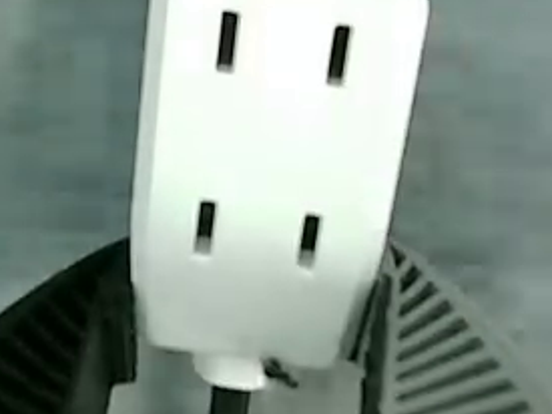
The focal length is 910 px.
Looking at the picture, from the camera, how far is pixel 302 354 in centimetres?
12.3

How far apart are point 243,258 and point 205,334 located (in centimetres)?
1.3

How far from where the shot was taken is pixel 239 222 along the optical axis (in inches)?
4.43

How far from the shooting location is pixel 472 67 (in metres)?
0.120

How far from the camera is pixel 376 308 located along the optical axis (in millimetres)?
115

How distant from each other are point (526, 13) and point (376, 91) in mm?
26

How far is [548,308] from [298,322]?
0.044 m

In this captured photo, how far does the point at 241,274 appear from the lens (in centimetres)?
11.6

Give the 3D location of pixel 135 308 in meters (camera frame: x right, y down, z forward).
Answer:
(-0.018, 0.013, 0.120)

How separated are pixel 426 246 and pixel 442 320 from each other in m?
0.029

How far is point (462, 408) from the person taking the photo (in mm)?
98

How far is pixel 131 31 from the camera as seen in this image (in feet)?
0.375

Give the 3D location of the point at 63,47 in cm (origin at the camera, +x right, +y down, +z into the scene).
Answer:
(-2.7, -2.0, 11.2)

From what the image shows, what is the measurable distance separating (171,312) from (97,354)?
0.014m

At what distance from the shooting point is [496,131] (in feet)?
0.410

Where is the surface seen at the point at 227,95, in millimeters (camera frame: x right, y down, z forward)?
(-5, -13, 103)

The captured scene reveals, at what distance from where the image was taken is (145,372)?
0.472ft
